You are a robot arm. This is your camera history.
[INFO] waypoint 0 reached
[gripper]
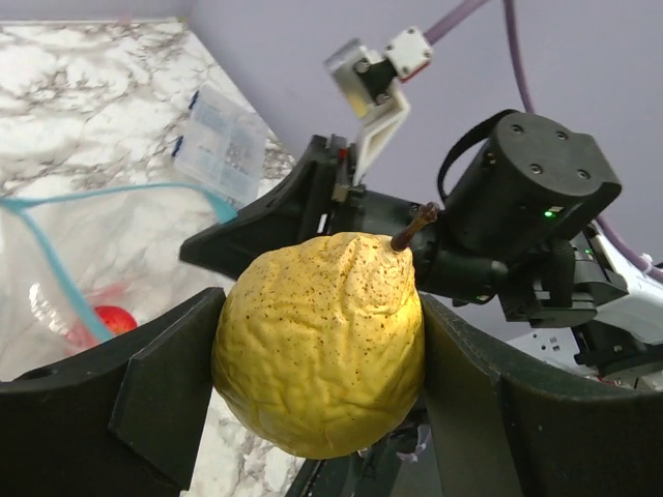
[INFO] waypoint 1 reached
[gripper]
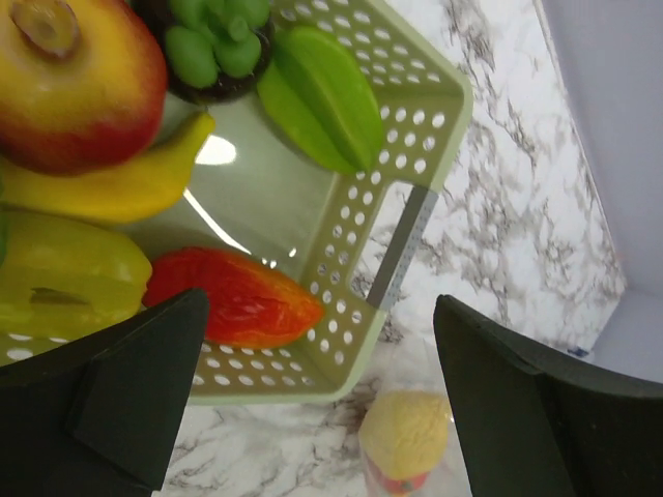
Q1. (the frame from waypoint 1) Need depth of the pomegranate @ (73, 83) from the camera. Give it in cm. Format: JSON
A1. {"answer_cm": 12.9}

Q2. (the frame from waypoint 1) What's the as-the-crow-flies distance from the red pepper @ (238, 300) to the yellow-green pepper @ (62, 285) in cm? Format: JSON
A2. {"answer_cm": 8.4}

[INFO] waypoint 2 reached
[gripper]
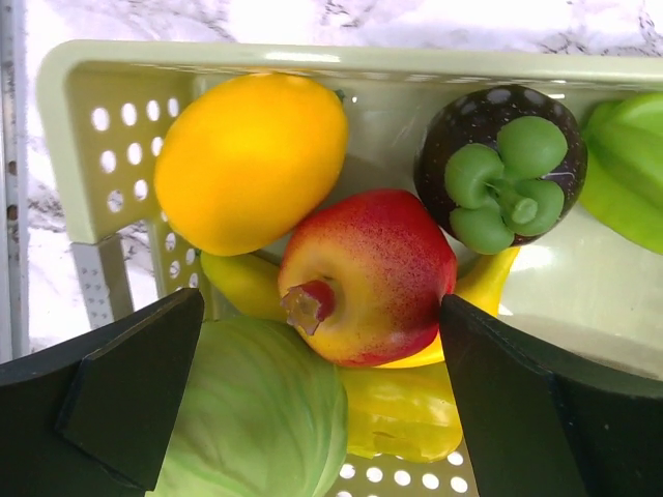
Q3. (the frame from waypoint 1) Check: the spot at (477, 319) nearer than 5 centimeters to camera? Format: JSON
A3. {"answer": false}

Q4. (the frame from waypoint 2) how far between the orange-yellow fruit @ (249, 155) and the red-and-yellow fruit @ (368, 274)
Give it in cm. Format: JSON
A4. {"answer_cm": 6.1}

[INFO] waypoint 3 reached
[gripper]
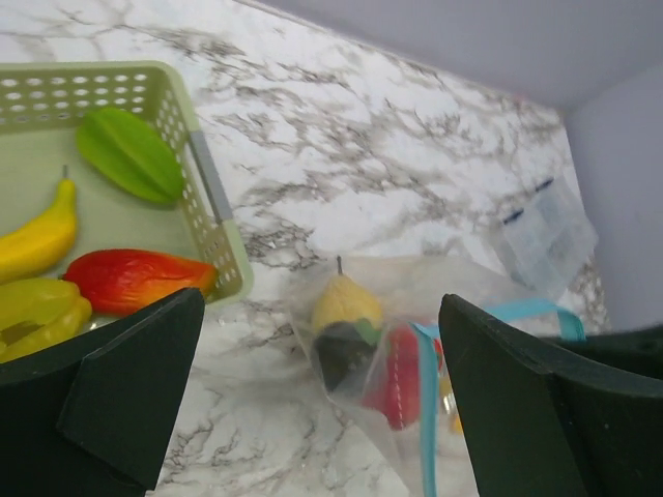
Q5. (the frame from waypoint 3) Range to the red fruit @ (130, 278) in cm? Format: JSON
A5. {"answer_cm": 31.2}

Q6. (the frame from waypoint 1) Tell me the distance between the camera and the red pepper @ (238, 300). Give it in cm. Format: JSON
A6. {"answer_cm": 22.6}

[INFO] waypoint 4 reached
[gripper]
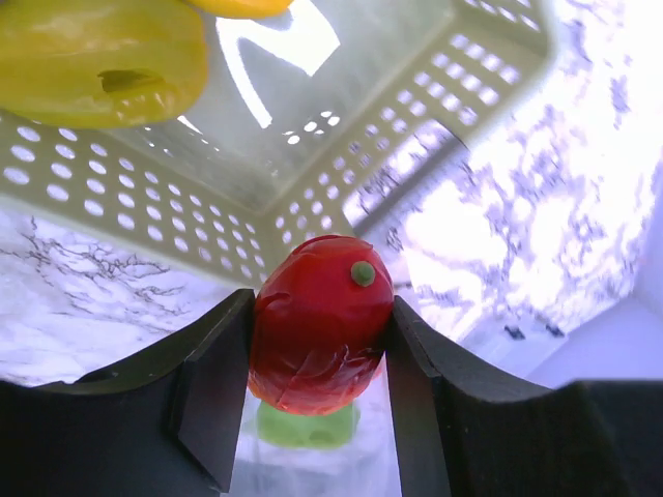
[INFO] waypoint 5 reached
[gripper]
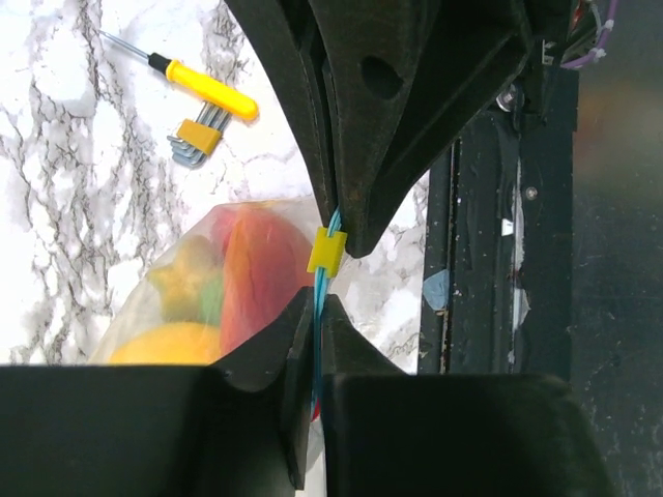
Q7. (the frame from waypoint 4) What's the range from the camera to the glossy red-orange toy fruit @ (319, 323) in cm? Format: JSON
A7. {"answer_cm": 12.1}

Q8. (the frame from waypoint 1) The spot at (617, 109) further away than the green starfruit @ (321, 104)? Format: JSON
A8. {"answer": true}

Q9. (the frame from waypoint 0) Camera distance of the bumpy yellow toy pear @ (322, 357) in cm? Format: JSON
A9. {"answer_cm": 10.5}

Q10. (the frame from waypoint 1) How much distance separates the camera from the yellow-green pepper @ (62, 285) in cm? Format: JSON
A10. {"answer_cm": 17.2}

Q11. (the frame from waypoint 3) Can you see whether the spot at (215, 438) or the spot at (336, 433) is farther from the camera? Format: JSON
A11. {"answer": "spot at (336, 433)"}

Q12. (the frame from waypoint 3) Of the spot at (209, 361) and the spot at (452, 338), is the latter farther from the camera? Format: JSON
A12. {"answer": false}

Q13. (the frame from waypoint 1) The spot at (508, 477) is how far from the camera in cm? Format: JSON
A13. {"answer_cm": 8.5}

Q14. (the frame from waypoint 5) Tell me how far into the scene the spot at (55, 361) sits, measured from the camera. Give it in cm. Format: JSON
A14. {"answer_cm": 32.5}

